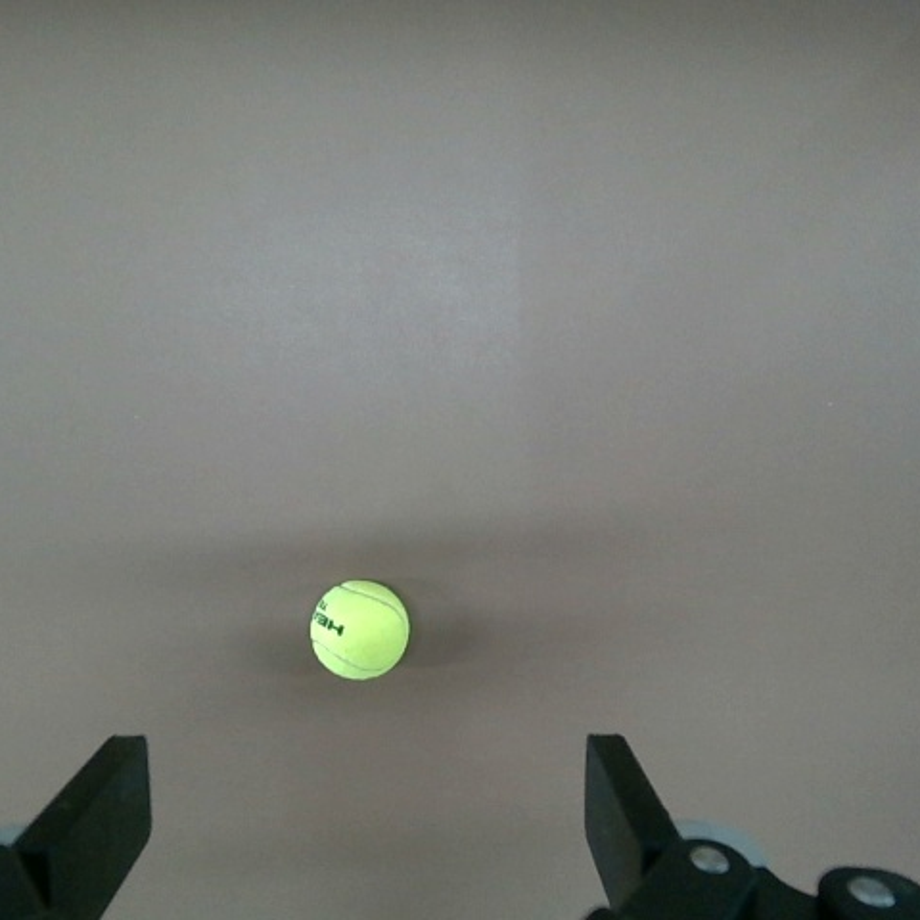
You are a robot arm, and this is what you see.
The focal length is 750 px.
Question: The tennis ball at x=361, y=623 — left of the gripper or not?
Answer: Yes.

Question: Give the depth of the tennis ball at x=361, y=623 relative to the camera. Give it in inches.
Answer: 18.7 inches.

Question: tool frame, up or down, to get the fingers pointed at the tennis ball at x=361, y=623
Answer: Down.

